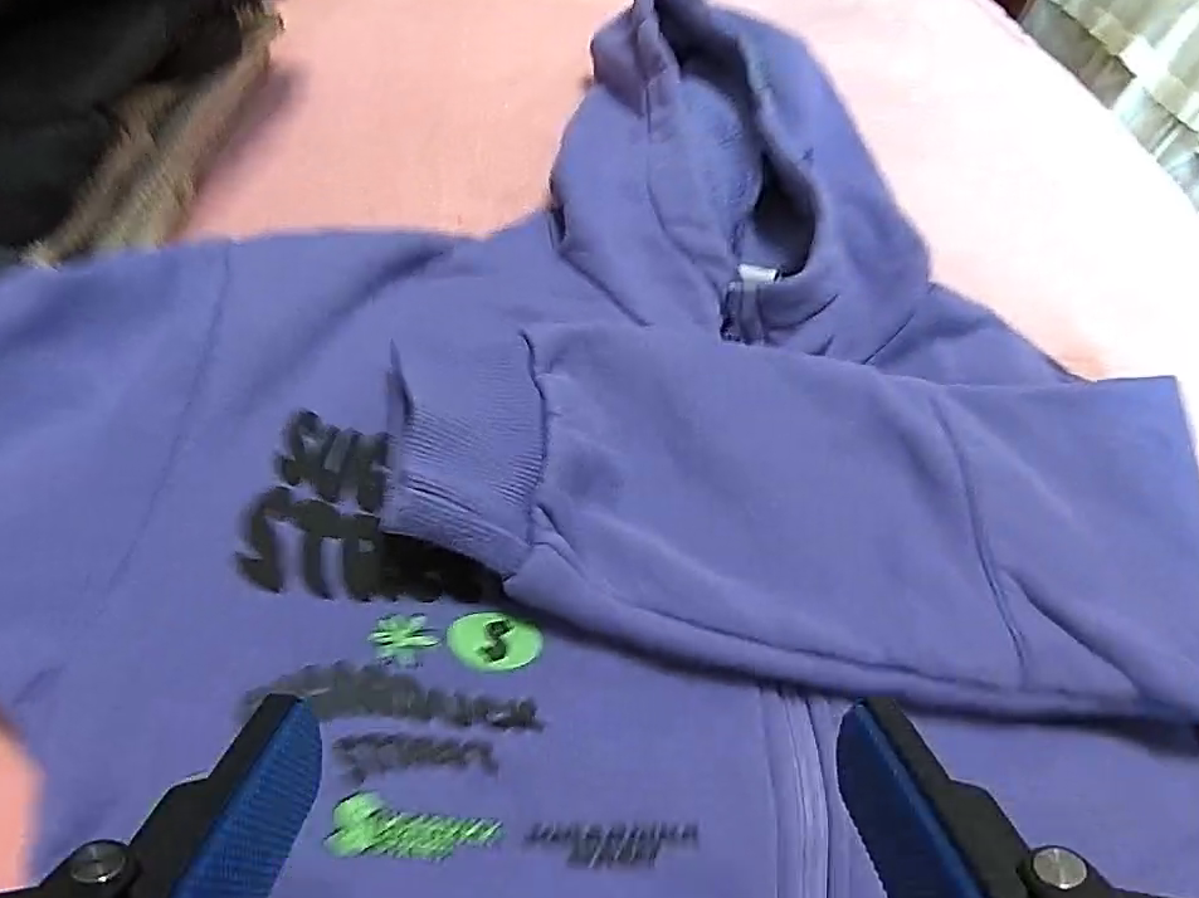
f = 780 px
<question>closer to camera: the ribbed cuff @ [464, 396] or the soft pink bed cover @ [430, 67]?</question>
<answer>The ribbed cuff is in front.</answer>
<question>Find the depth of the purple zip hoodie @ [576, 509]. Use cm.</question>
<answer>It's roughly 25.7 centimetres from the lens.</answer>
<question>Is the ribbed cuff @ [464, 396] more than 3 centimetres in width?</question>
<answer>yes</answer>
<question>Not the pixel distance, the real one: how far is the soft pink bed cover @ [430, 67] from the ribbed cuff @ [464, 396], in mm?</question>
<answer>My estimate is 335 millimetres.</answer>
